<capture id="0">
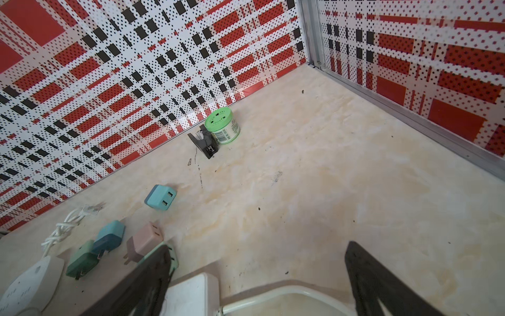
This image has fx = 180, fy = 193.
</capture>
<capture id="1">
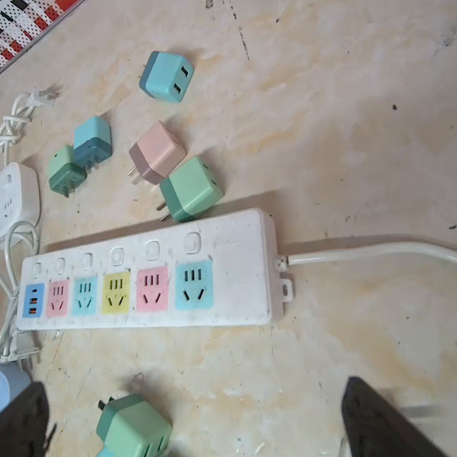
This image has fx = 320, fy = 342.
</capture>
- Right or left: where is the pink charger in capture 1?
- left
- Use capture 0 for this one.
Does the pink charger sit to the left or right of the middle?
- left
